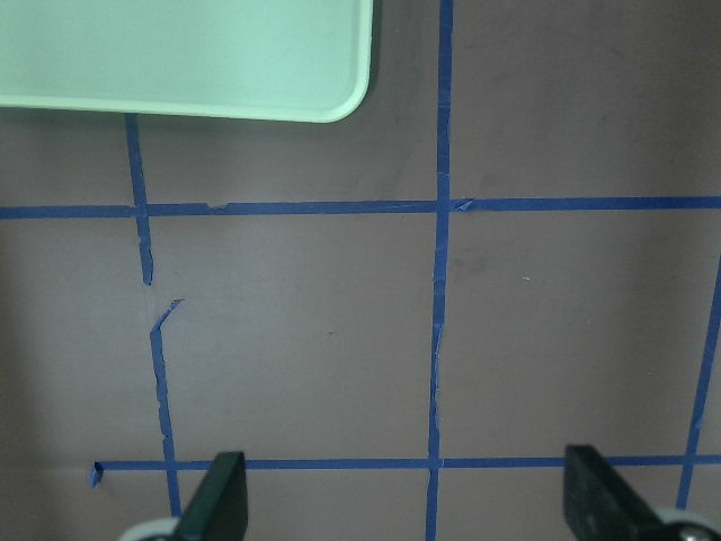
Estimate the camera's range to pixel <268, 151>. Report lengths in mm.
412 mm from the camera.
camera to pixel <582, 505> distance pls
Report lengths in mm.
Depth: 133 mm.
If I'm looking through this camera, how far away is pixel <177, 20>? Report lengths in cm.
38.6 cm.
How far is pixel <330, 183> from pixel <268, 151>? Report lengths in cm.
Straight line: 5.4 cm.
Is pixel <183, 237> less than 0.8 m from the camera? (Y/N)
Y
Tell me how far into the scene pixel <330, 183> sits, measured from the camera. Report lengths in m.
About 0.419 m.
